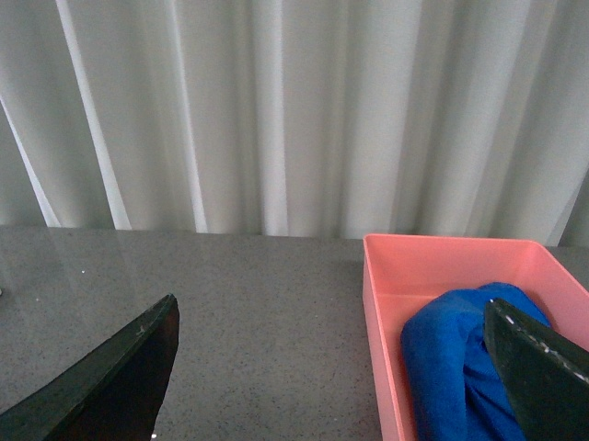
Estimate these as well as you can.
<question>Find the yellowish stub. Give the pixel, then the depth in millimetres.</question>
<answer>I can't find the yellowish stub in this picture.</answer>
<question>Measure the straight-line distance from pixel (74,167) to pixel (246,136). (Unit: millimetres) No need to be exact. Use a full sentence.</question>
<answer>The 3D distance between pixel (74,167) and pixel (246,136) comes to 348 mm.</answer>
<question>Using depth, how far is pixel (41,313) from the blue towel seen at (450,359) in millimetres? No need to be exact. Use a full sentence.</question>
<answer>The actual distance between pixel (41,313) and the blue towel seen at (450,359) is close to 546 mm.</answer>
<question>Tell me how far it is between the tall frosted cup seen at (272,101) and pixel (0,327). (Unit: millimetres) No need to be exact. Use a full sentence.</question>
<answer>I can't spot any tall frosted cup.</answer>
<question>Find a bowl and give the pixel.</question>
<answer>This photo doesn't show any bowl.</answer>
